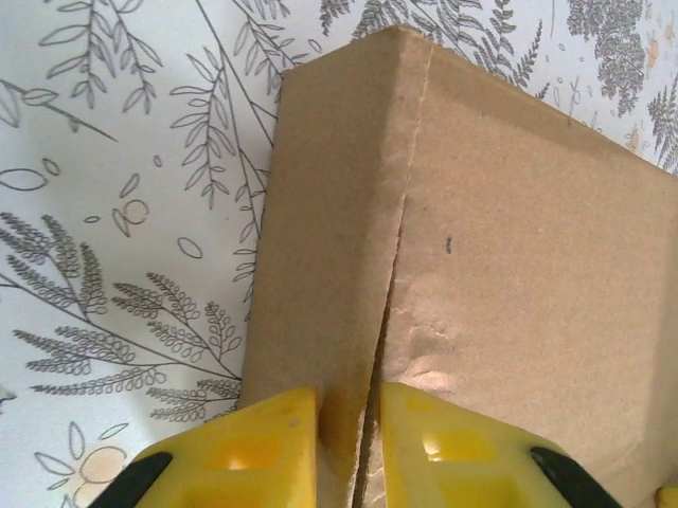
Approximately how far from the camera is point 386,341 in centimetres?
9.1

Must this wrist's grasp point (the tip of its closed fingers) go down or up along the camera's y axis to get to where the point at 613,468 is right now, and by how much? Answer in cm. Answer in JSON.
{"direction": "down", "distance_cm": 6.2}

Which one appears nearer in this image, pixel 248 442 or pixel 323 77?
pixel 248 442

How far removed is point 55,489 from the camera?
102 millimetres

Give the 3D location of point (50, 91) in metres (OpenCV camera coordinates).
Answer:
(-0.064, -0.036, 0.090)

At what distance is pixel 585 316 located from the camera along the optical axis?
14.3 cm

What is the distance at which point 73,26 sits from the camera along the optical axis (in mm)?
90

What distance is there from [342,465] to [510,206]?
76 millimetres

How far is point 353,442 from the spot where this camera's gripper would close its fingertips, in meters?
0.008

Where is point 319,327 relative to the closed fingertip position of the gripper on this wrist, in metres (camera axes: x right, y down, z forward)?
(-0.007, -0.017, 0.002)

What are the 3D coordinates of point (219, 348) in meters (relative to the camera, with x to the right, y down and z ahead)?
(-0.037, 0.028, 0.122)

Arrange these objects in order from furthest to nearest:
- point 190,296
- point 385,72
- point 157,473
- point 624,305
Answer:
1. point 624,305
2. point 190,296
3. point 385,72
4. point 157,473

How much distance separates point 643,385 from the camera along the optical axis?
0.188 meters

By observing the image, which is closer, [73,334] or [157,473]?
[157,473]

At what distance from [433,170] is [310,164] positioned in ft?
0.099

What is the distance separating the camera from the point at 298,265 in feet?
0.343

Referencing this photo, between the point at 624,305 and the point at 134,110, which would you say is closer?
the point at 134,110

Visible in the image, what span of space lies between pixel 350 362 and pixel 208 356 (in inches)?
2.08

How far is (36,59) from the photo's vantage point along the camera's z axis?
0.287ft

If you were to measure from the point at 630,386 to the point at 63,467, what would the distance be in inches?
8.29

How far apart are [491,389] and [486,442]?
0.185 ft

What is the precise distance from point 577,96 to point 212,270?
0.704 ft

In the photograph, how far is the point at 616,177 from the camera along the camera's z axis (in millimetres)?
141

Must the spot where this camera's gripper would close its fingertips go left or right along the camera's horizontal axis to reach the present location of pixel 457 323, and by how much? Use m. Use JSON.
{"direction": "right", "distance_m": 0.027}

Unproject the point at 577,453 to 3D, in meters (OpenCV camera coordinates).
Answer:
(0.092, 0.078, 0.160)

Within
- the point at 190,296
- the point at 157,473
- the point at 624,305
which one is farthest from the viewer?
the point at 624,305

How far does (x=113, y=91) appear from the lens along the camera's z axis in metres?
0.097
